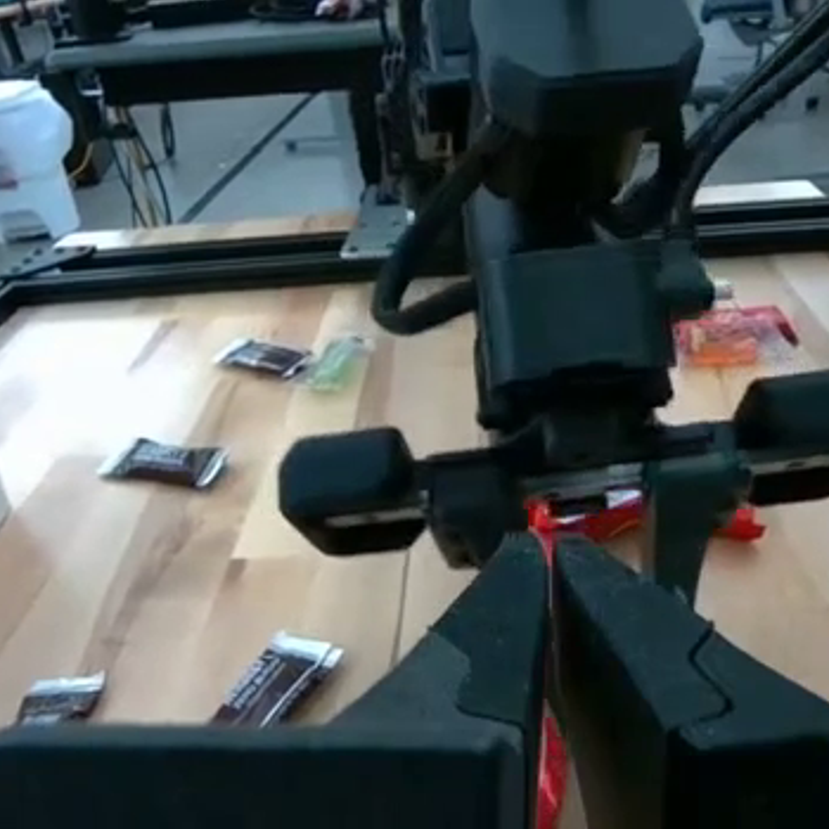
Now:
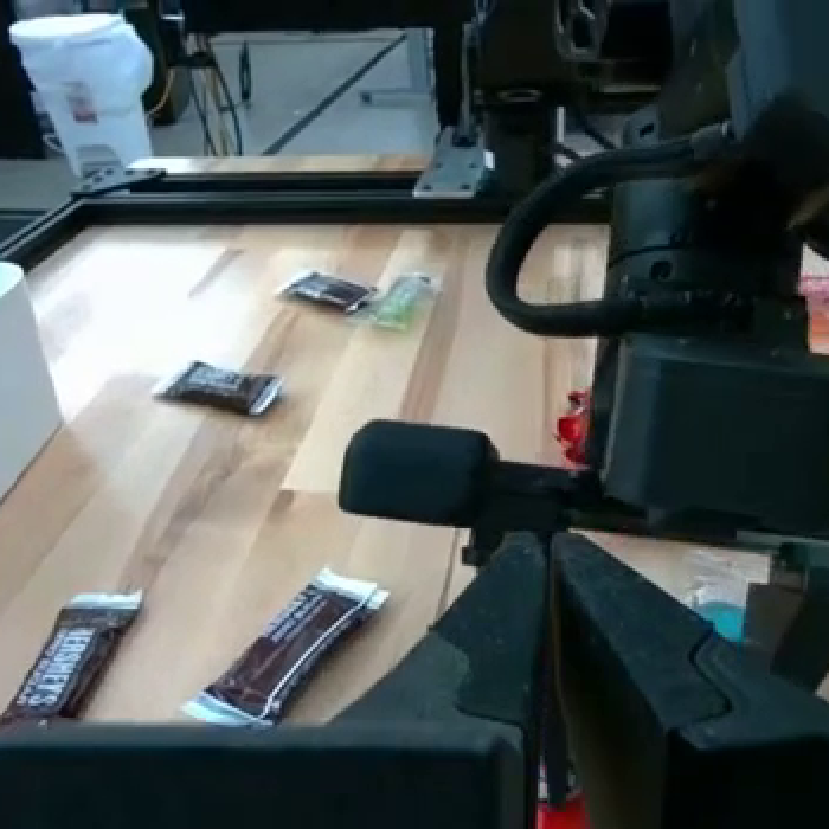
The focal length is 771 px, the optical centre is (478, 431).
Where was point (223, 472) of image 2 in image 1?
[174, 547]
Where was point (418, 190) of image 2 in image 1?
[345, 251]
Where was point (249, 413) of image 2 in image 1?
[196, 486]
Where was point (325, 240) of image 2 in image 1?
[259, 306]
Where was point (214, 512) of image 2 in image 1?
[168, 587]
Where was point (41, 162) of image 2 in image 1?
out of view
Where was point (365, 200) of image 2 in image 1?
[295, 264]
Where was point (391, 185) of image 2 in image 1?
[319, 247]
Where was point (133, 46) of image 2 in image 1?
[51, 110]
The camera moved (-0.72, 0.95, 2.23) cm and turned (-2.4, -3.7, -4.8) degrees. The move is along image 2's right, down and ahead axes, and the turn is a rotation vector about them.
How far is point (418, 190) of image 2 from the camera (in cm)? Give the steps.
Same point in image 1: (345, 251)
Lens distortion: small
With the camera's turn undone = (345, 251) rotated by (2.4, 3.7, 4.8) degrees = (411, 210)
Disparity in y = 210 - 190 = 20 px
Pixels from centre = 210 - 431 = -221 px
Depth = (focal length × move down - pixels from centre × move ahead) / disparity = (771 × 0.95 - (-221) × 2.23) / 20 = (732.45 - (-492.83)) / 20 = 1225.28 / 20 = 61.3 cm
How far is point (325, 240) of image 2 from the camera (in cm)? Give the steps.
Same point in image 1: (259, 306)
Lens distortion: small
With the camera's turn undone = (259, 306) rotated by (2.4, 3.7, 4.8) degrees = (323, 259)
Disparity in y = 259 - 240 = 19 px
Pixels from centre = 259 - 431 = -172 px
Depth = (focal length × move down - pixels from centre × move ahead) / disparity = (771 × 0.95 - (-172) × 2.23) / 19 = (732.45 - (-383.56)) / 19 = 1116.01 / 19 = 58.7 cm
